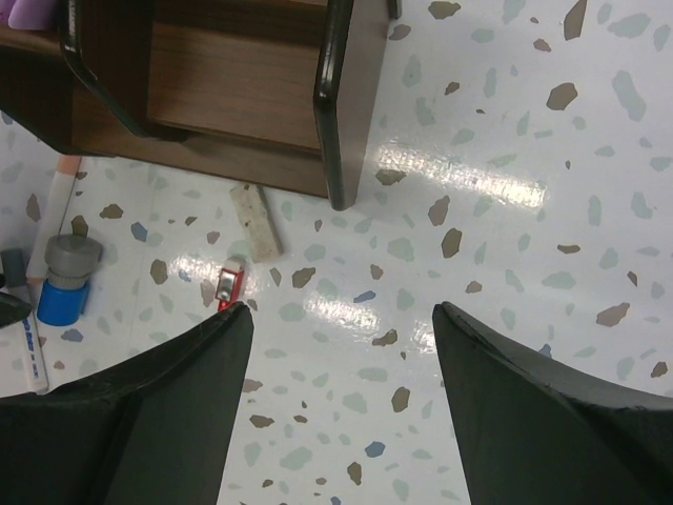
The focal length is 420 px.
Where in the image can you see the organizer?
(247,100)

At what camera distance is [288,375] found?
311mm

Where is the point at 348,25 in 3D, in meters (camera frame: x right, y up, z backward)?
(0.001, 0.080, -0.140)

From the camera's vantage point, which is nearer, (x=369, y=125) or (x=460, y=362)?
(x=460, y=362)

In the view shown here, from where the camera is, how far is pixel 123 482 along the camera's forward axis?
0.067 metres

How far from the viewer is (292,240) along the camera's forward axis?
0.293 m

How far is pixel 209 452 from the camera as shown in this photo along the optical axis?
0.104m

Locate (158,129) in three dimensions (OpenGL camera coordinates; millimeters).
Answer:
(-97, 67, -215)

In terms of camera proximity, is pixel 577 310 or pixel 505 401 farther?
pixel 577 310

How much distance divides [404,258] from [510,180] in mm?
85

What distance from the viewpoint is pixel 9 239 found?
324 millimetres

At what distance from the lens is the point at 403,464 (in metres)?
0.311

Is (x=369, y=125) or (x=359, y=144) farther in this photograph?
(x=369, y=125)

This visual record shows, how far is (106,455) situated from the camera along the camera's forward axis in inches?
2.38

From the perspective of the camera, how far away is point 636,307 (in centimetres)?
27.0

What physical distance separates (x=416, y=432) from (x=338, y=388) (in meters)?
0.067

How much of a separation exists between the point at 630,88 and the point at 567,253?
0.106 metres

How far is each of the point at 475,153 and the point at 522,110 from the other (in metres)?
0.038
